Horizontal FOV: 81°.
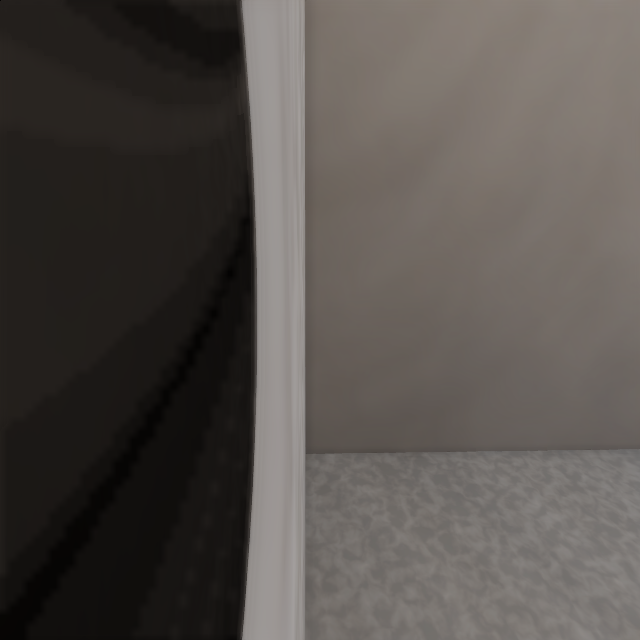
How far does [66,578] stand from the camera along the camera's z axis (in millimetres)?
144

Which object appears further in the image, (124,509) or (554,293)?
(554,293)

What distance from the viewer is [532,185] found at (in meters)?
1.195

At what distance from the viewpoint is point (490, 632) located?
42.47 inches

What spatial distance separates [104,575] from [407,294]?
4.149ft

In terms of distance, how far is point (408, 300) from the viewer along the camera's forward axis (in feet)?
4.455

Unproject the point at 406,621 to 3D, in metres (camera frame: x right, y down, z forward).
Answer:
(0.255, 0.889, 1.100)

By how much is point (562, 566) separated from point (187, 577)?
1.465 metres

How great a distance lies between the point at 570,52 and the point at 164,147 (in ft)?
4.247

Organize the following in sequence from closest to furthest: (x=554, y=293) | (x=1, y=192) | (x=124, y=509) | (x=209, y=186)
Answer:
(x=1, y=192)
(x=124, y=509)
(x=209, y=186)
(x=554, y=293)

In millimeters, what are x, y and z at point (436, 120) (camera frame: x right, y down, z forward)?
(345, -590, 1104)

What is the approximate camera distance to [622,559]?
1.273 m

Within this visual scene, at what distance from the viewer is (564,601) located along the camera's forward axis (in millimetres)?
1154

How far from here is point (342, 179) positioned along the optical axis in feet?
3.830

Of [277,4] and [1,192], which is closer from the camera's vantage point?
[277,4]

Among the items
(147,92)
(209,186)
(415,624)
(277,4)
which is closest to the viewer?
(277,4)

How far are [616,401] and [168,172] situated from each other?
6.488 feet

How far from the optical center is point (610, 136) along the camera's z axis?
113.9 centimetres

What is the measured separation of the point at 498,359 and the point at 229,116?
4.524 feet

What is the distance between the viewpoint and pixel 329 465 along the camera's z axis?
1618 millimetres

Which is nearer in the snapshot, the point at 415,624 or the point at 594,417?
the point at 415,624

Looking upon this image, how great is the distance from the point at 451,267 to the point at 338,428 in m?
0.816

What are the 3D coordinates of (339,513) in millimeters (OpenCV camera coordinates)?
(74, 732, 1412)
